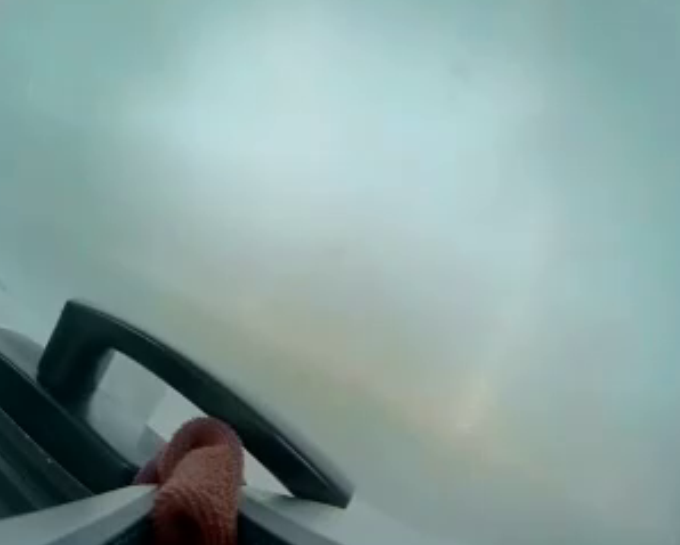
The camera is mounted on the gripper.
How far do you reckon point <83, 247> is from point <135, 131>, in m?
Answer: About 0.068 m
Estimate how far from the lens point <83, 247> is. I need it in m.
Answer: About 0.142 m
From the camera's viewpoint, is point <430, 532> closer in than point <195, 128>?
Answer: Yes
